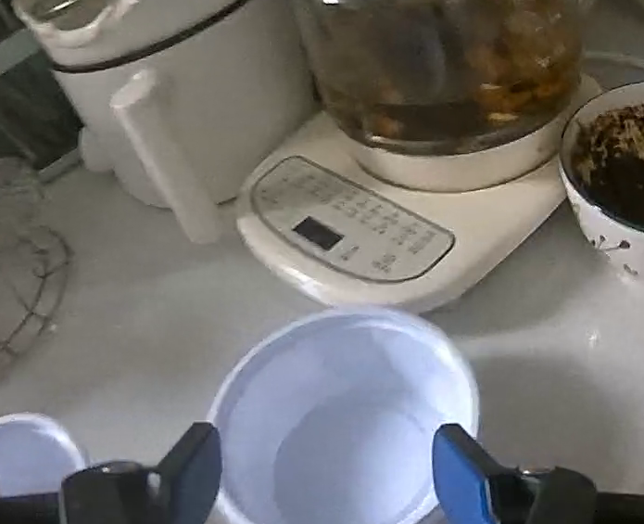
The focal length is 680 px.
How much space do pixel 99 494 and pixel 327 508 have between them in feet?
0.755

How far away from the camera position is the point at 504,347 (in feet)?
1.083

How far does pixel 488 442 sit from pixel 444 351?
52 mm

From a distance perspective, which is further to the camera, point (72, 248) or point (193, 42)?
point (72, 248)

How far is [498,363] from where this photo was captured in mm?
326

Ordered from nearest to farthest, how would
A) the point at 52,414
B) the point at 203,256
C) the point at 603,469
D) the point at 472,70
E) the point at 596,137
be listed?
1. the point at 603,469
2. the point at 472,70
3. the point at 596,137
4. the point at 52,414
5. the point at 203,256

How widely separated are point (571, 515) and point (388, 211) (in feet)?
0.964

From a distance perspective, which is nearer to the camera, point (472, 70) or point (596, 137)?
point (472, 70)

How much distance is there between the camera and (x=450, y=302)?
1.174ft

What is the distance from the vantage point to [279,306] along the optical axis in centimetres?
39.1

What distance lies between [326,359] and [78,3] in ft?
0.795

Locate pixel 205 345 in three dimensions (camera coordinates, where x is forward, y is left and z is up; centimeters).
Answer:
(38.6, 6.6, -4.7)

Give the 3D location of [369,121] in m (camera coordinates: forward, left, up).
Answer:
(0.352, -0.025, 0.073)

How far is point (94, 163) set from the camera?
0.504m

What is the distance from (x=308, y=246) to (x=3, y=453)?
0.202 metres

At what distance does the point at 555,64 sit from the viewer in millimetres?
320

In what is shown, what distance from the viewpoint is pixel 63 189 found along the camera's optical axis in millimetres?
547

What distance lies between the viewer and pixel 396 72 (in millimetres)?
317

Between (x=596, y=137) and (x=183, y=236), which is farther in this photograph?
(x=183, y=236)

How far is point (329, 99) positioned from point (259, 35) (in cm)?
7.7

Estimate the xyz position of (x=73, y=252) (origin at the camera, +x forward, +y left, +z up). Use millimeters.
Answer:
(483, 182, 7)

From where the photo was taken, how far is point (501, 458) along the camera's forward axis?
292 millimetres

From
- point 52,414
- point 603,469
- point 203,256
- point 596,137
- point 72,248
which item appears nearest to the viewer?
point 603,469
